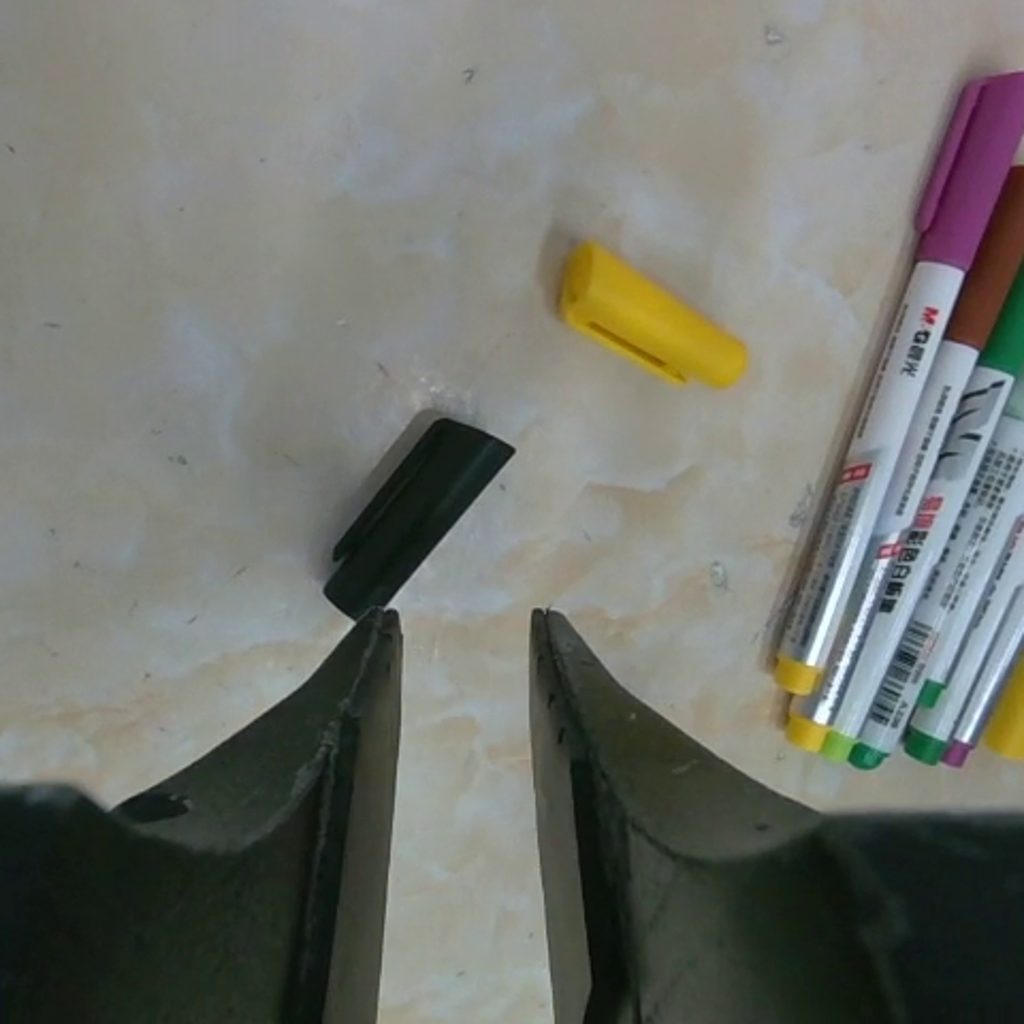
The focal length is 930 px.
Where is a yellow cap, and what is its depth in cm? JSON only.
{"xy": [619, 308], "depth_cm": 16.6}
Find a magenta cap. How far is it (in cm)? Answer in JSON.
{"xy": [997, 101], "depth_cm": 19.0}
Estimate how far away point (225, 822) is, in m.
0.068
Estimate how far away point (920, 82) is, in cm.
19.1
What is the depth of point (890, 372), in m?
0.201
